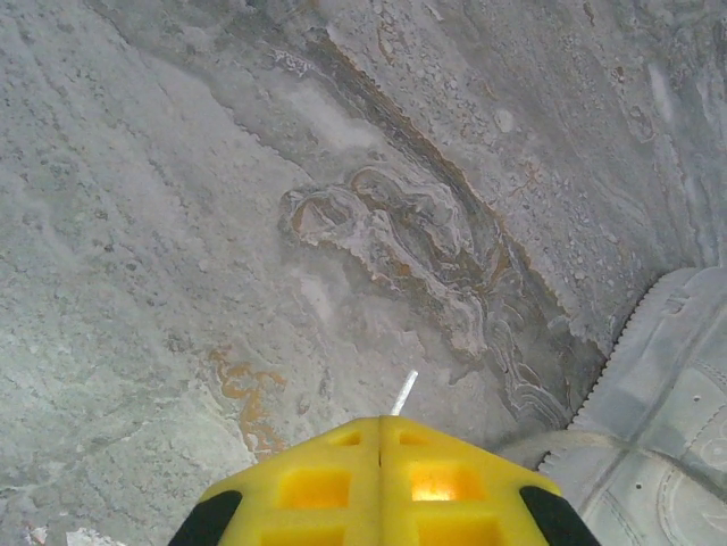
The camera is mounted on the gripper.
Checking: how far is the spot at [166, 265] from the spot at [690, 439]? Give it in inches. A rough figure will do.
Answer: 8 in.
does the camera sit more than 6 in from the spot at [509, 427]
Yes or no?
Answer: Yes.
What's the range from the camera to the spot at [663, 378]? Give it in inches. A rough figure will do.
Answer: 7 in.
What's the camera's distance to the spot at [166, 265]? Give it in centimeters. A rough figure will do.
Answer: 14 cm.
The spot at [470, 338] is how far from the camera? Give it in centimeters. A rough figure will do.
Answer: 19 cm.
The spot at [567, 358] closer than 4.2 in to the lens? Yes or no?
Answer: No.
